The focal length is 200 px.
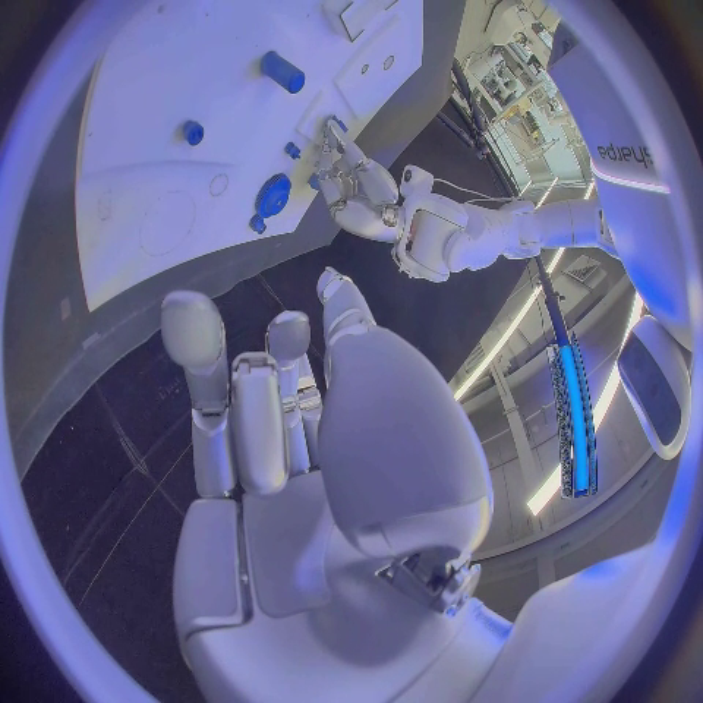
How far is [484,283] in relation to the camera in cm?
108.5

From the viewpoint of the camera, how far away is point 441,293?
1.058 metres

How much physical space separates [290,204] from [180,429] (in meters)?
0.668

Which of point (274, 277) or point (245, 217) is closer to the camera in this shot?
point (245, 217)

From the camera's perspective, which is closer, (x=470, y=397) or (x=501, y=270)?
(x=501, y=270)

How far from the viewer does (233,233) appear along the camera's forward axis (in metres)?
0.239

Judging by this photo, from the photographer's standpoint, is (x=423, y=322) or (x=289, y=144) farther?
(x=423, y=322)

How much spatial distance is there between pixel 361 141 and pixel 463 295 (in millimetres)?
1049

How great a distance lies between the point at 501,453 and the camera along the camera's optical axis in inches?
80.22

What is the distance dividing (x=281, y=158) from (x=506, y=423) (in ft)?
10.005

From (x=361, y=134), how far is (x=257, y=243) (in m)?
0.262

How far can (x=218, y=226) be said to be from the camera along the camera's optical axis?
0.659ft

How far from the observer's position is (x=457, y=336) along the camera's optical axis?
3.778 feet

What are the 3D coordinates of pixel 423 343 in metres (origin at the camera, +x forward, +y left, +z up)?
(1.125, -0.473, 0.038)

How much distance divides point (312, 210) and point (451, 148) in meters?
0.629

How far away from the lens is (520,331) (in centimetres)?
257.6

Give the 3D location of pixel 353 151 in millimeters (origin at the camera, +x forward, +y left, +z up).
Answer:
(209, -11, 211)

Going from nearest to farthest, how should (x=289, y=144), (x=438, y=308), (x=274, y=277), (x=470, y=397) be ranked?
(x=289, y=144), (x=274, y=277), (x=438, y=308), (x=470, y=397)

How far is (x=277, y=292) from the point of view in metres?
0.848

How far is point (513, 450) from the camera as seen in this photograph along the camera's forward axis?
1.940 meters

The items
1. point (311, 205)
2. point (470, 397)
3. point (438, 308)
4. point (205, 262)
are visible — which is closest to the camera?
point (205, 262)

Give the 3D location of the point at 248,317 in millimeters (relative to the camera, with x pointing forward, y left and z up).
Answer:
(731, 389, 111)

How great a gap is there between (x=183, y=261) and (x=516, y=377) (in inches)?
128.07
